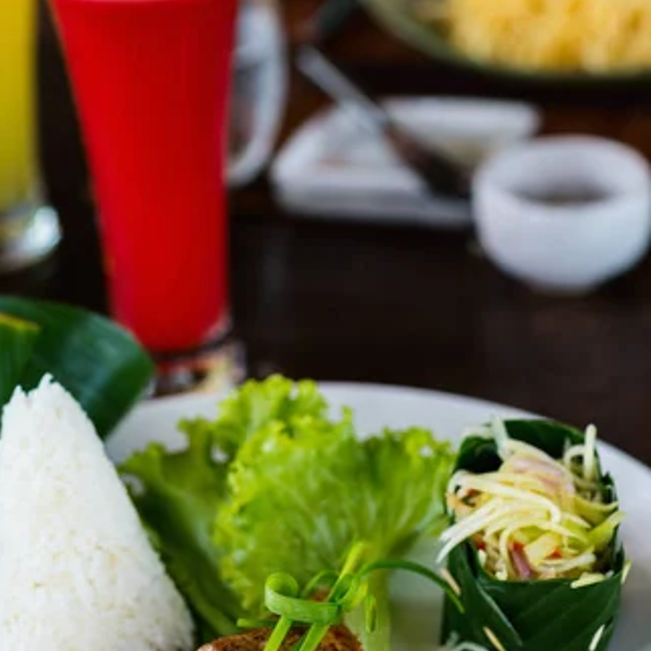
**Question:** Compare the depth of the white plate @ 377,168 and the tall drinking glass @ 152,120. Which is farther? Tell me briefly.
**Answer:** I think the white plate.

